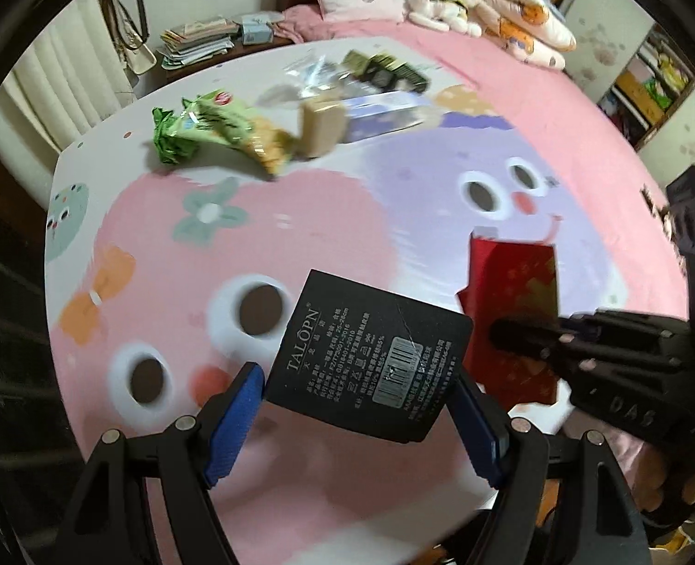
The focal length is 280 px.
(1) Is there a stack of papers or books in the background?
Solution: Yes, a stack of papers or books is visible in the background.
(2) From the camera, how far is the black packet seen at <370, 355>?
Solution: Around 10.3 centimeters
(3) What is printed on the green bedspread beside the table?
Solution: The bedspread is pink, not green.
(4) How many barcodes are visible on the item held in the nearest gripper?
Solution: There is one barcode visible on that item.
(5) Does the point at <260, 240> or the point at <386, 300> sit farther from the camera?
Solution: The point at <260, 240>
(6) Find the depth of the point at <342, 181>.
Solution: Around 24.5 centimeters
